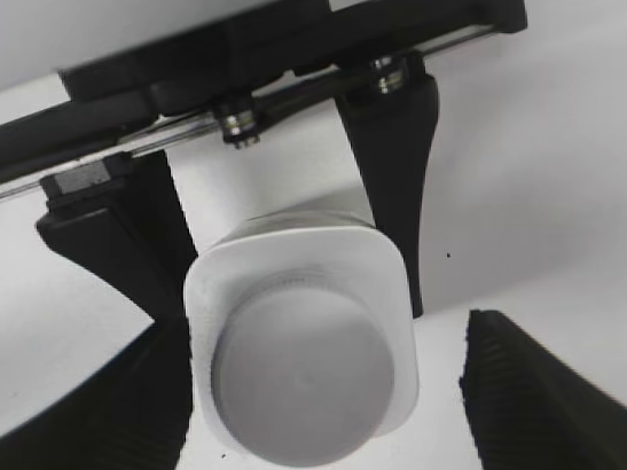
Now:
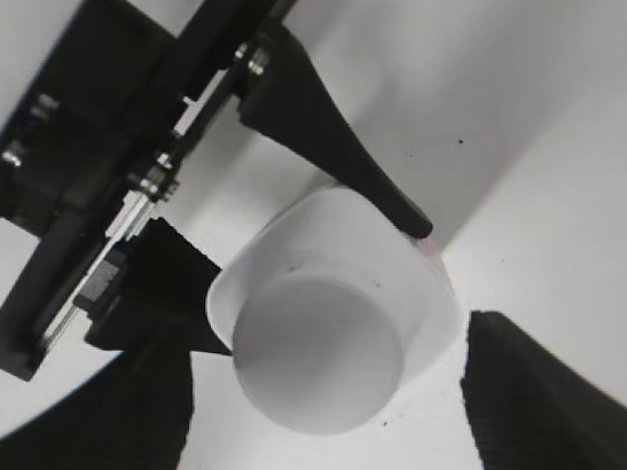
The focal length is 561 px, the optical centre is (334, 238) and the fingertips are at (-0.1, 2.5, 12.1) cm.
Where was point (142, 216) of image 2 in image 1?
[166, 143]
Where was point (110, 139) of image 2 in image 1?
[233, 68]
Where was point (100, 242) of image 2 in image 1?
[111, 141]
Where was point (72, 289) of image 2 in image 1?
[50, 165]
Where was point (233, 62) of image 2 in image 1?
[370, 68]
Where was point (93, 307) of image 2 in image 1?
[57, 198]
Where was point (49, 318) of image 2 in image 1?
[8, 177]
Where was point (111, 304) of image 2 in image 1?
[92, 211]
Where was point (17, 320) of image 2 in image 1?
out of view
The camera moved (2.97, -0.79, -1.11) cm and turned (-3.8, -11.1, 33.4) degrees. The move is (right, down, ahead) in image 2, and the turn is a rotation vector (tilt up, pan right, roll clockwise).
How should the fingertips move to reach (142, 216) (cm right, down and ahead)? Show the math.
Match in image 1: (166, 143)
Lens distortion: small
With the camera's turn undone = (166, 143) rotated by (3.8, 11.1, -33.4) degrees = (239, 186)
Shift in x = 239 − 142 = 97 px
Pixels from centre = 239 − 334 = -95 px
Depth = (focal length × move right − pixels from centre × move ahead) ÷ shift = (561 × 2.97 − (-95) × (-1.11)) ÷ 97 = (1666.17 − 105.45) ÷ 97 = 1560.72 ÷ 97 = 16.1 cm
Right of the camera = (x − centre x) × depth ÷ focal length = (142 − 334) × 16.1 ÷ 561 = -5.5 cm
Down from the camera = (y − centre y) × depth ÷ focal length = (216 − 238) × 16.1 ÷ 561 = -0.6 cm
From the fingertips = (right, down, depth) − fingertips = (-5.5, -0.6, 16.1) − (-0.1, 2.5, 12.1) = (-5.4, -3.1, 4.0) cm
Between the fingers? no
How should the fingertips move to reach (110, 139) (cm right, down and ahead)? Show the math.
Match in image 1: (233, 68)
Lens distortion: small
With the camera's turn undone = (233, 68) rotated by (3.8, 11.1, -33.4) degrees = (250, 87)
Shift in x = 250 − 110 = 140 px
Pixels from centre = 250 − 334 = -84 px
Depth = (focal length × move right − pixels from centre × move ahead) ÷ shift = (561 × 2.97 − (-84) × (-1.11)) ÷ 140 = (1666.17 − 93.24) ÷ 140 = 1572.93 ÷ 140 = 11.2 cm
Right of the camera = (x − centre x) × depth ÷ focal length = (110 − 334) × 11.2 ÷ 561 = -4.5 cm
Down from the camera = (y − centre y) × depth ÷ focal length = (139 − 238) × 11.2 ÷ 561 = -2.0 cm
From the fingertips = (right, down, depth) − fingertips = (-4.5, -2.0, 11.2) − (-0.1, 2.5, 12.1) = (-4.4, -4.5, -0.9) cm
Between the fingers? no
